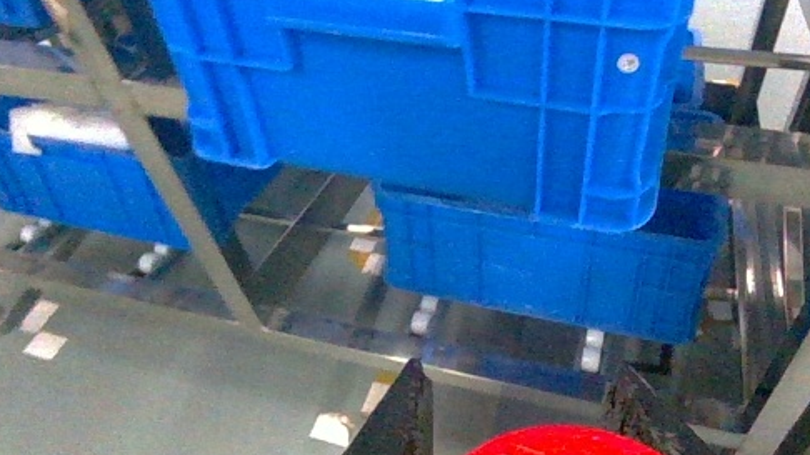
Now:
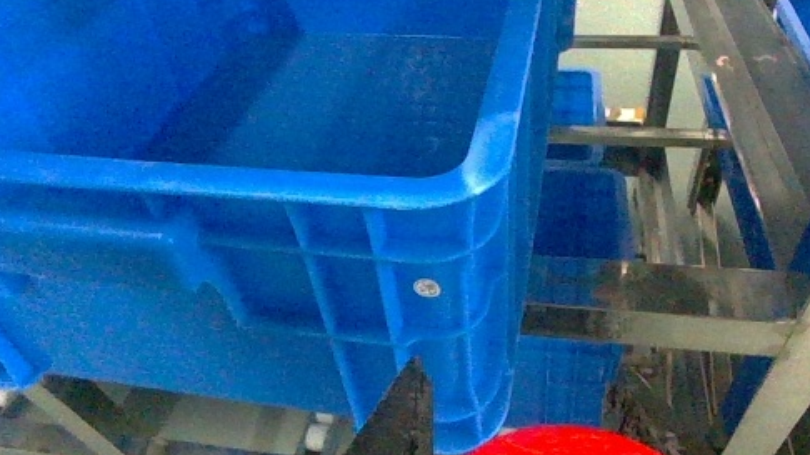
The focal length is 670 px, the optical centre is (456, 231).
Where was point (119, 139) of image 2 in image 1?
hidden
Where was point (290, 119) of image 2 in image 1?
hidden
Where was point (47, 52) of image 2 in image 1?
out of view
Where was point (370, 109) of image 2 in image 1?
hidden
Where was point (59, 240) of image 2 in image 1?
[363, 0]
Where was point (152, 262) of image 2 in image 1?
[431, 19]
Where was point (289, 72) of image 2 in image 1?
out of view
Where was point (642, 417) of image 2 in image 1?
on the gripper
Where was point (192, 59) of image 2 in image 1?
out of view
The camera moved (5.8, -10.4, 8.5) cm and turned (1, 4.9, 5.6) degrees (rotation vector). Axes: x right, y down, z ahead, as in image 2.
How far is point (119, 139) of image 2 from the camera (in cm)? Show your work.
Same point in image 1: hidden, so can't triangulate
Depth ≈ 49.8 cm
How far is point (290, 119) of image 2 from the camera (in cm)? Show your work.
Same point in image 1: hidden, so can't triangulate
Depth ≈ 55.7 cm
